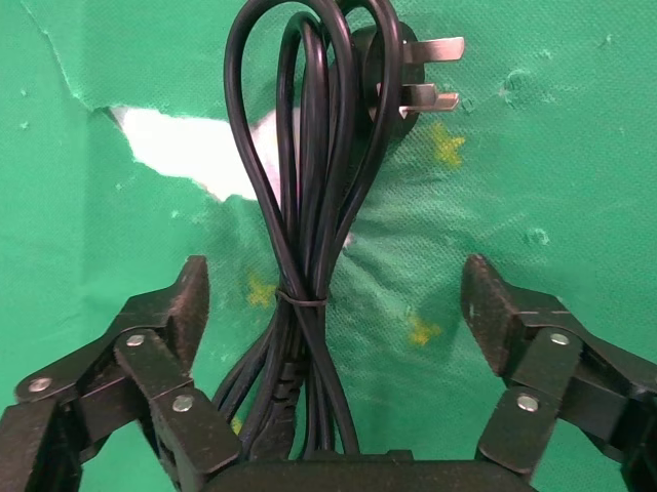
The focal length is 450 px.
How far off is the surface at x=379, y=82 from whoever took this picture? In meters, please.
0.137 meters
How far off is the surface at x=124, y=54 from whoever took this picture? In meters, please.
0.187 meters
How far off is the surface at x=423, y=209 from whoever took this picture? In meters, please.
0.174 meters
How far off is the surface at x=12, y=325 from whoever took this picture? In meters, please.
0.216 meters
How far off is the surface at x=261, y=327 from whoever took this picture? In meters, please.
0.191 meters
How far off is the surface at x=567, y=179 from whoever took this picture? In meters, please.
0.163 meters
